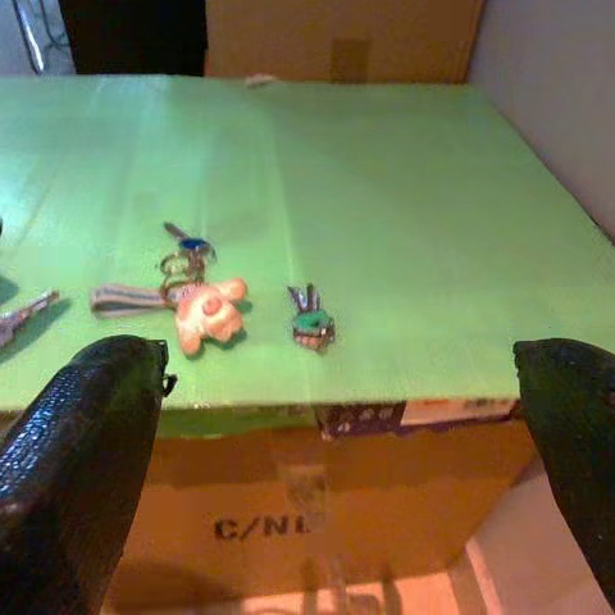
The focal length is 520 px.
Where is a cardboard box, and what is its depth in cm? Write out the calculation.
Location: (349, 41)
Endpoints: (209, 41), (473, 41)
Apparent span = 473 - 209 = 264 px
Actual span: about 28.8 cm
Depth = focal length * actual span / apparent span = 520 * 28.8 / 264 = 56.7 cm
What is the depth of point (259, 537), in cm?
51.1
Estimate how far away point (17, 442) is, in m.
0.062
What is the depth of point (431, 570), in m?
0.724
